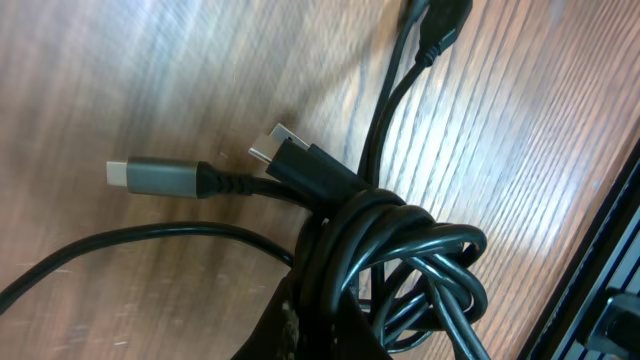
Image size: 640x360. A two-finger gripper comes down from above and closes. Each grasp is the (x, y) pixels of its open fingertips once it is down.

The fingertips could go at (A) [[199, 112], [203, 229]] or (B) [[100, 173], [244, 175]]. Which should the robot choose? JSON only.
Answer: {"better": "A", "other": "finger_hits_object"}

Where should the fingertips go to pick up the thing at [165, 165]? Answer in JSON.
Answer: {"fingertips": [[178, 131], [185, 213]]}

